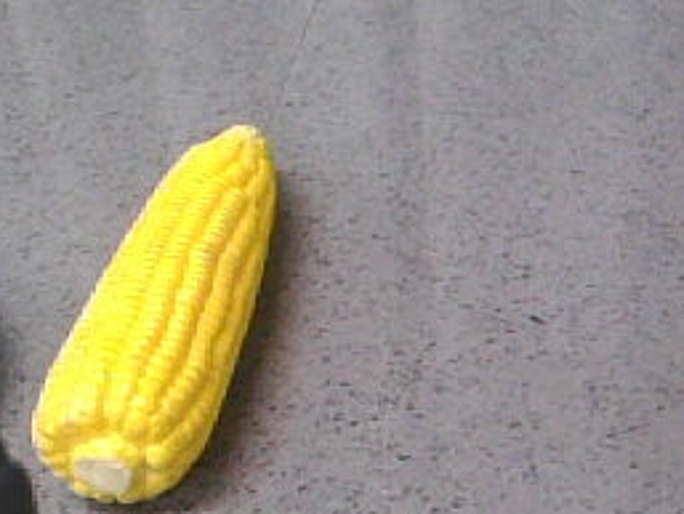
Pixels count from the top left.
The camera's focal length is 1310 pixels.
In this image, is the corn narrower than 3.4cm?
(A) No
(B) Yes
(A)

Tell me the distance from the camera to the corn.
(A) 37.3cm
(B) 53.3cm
(A)

